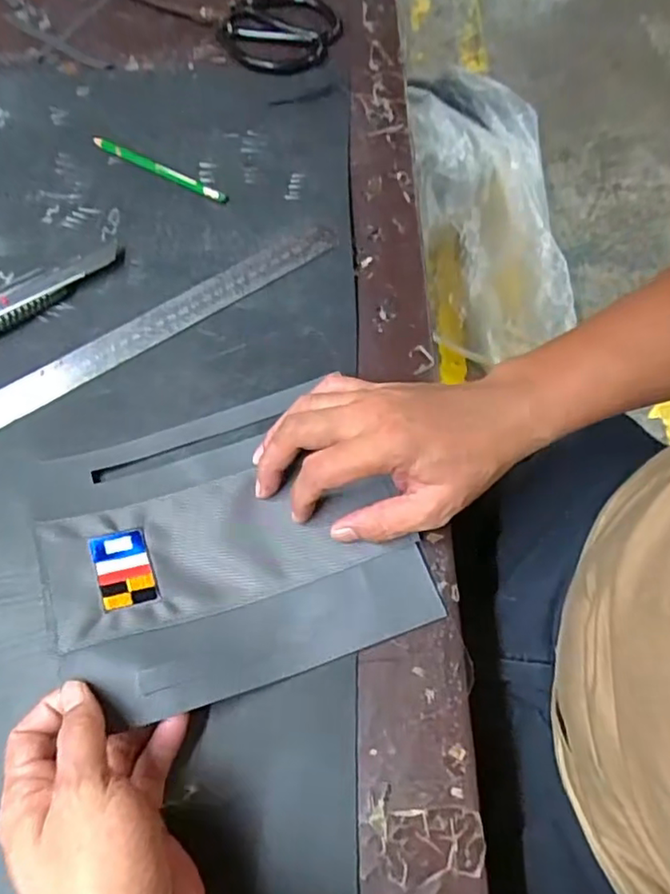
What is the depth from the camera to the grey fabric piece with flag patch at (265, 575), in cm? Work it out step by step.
Edges: (55, 652), (416, 538)
Actual size across the view ~ 23.1 cm
Size in pixels = sqrt((416 - 55)**2 + (652 - 538)**2) = 379 px
Focal length ~ 600 px
Distance from the camera = focal length * actual size / size in pixels = 600 * 23.1 / 379 = 36.6 cm
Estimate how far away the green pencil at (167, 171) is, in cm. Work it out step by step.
Edges: (92, 140), (228, 200)
Actual size across the view ~ 12.3 cm
Size in pixels = sqrt((228 - 92)**2 + (200 - 140)**2) = 149 px
Distance from the camera = focal length * actual size / size in pixels = 600 * 12.3 / 149 = 49.5 cm
